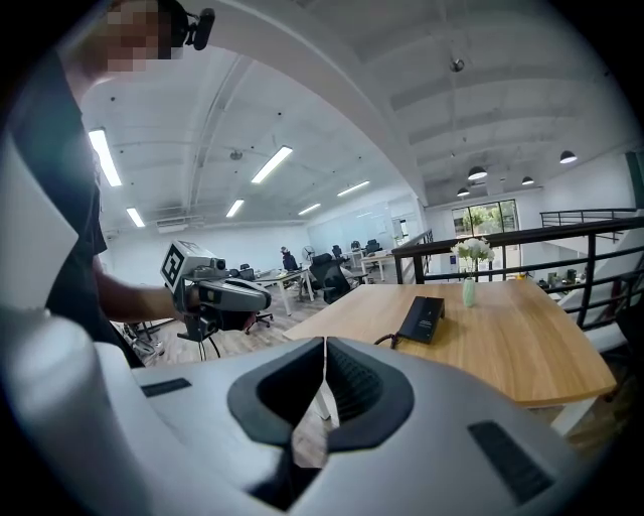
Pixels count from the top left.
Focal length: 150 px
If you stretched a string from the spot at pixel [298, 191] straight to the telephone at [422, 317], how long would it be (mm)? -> roughly 5831 mm
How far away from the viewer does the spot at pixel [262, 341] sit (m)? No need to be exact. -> roughly 1.99 m
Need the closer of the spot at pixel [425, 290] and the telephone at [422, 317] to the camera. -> the telephone at [422, 317]
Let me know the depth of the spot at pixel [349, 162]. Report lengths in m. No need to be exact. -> roughly 4.16 m
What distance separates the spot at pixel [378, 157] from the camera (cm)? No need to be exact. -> roughly 398 cm
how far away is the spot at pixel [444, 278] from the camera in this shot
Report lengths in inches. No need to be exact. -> roughly 35 in
